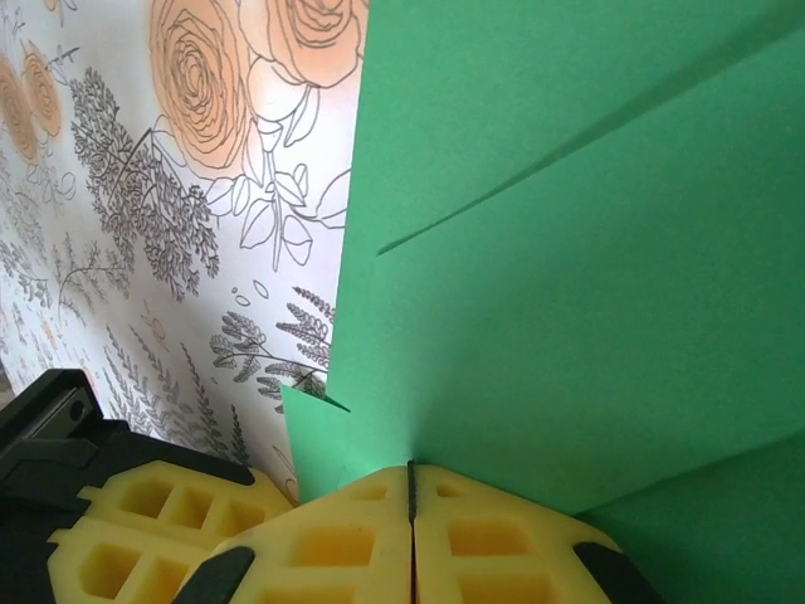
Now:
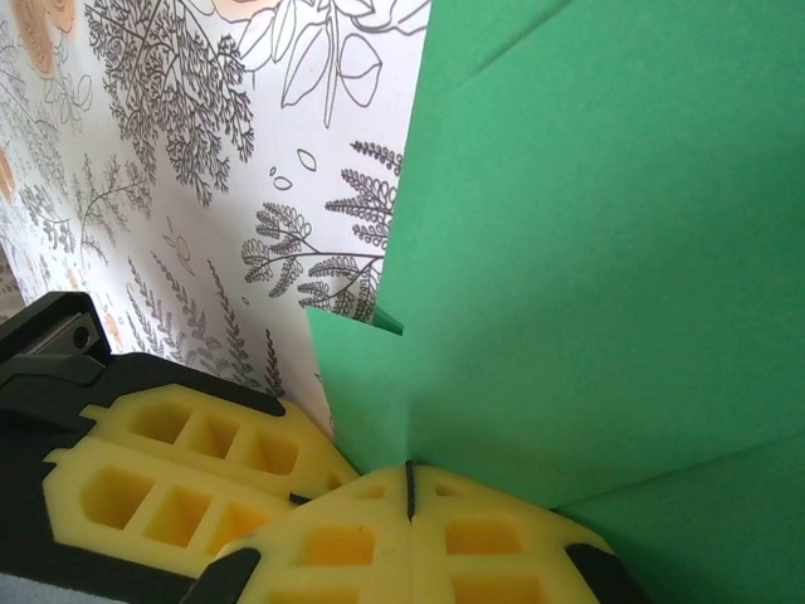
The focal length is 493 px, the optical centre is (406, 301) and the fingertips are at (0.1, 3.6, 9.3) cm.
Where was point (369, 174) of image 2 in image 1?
[307, 311]
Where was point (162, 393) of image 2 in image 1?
[148, 470]
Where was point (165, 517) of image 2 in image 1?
[149, 586]
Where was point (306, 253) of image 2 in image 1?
[262, 355]
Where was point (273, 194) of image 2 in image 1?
[235, 306]
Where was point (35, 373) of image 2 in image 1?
[38, 458]
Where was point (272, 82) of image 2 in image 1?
[232, 228]
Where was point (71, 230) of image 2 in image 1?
[48, 289]
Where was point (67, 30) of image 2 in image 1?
[53, 134]
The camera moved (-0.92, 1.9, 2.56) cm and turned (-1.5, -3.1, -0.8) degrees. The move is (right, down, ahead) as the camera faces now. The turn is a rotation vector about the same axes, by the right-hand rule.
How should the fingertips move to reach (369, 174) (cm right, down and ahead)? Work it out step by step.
In image 1: (307, 311)
Lens distortion: small
Without the rotation = (307, 311) rotated by (1.5, 3.1, 0.8) degrees = (334, 297)
Disparity in y = 297 - 174 = 123 px
Pixels from centre = 297 - 301 = -4 px
Depth = (focal length * move down - pixels from centre * move ahead) / disparity = (493 * 1.9 - (-4) * 2.56) / 123 = (936.7 - (-10.24)) / 123 = 946.94 / 123 = 7.7 cm
Right of the camera = (x - centre x) * depth / focal length = (369 - 406) * 7.7 / 493 = -0.6 cm
Down from the camera = (y - centre y) * depth / focal length = (174 - 301) * 7.7 / 493 = -2.0 cm
From the fingertips = (right, down, depth) - fingertips = (-0.6, -2.0, 7.7) - (0.1, 3.6, 9.3) = (-0.7, -5.6, -1.6) cm
Between the fingers? no
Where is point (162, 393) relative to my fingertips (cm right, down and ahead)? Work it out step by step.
In image 1: (148, 470)
Lens distortion: small
Without the rotation = (148, 470) rotated by (1.5, 3.1, 0.8) degrees = (181, 448)
Disparity in y = 448 - 393 = 55 px
Pixels from centre = 448 - 301 = 147 px
Depth = (focal length * move down - pixels from centre * move ahead) / disparity = (493 * 1.9 - 147 * 2.56) / 55 = (936.7 - 376.32) / 55 = 560.38 / 55 = 10.2 cm
Right of the camera = (x - centre x) * depth / focal length = (162 - 406) * 10.2 / 493 = -5.0 cm
Down from the camera = (y - centre y) * depth / focal length = (393 - 301) * 10.2 / 493 = 1.9 cm
From the fingertips = (right, down, depth) - fingertips = (-5.0, 1.9, 10.2) - (0.1, 3.6, 9.3) = (-5.1, -1.7, 0.9) cm
Between the fingers? no
